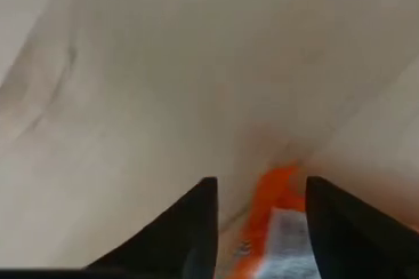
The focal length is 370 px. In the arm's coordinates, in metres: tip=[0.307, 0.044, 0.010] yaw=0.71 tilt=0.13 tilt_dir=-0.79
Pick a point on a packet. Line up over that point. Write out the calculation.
Packet: pixel (274, 245)
Spot straight below the gripper: (263, 157)
Error right in the image ≈ 0.004 m
Error up in the image ≈ -0.023 m
Image right, in the arm's axes = (cos(yaw), sin(yaw)) = (cos(0.71), sin(0.71)) = (0.758, 0.652)
Image up, in the arm's axes = (-sin(yaw), cos(yaw)) = (-0.652, 0.758)
Move = error right · image right + error up · image up = 0.004 · (0.758, 0.652) + (-0.023) · (-0.652, 0.758) = (0.018, -0.015) m
New position = tip + move = (0.307, 0.044) + (0.018, -0.015) = (0.325, 0.029) m
Distance to move = √(0.018² + (-0.015)²) = 0.023 m
Lined up before the move (within 0.02 m)? 0.023 ≥ 0.02, so no
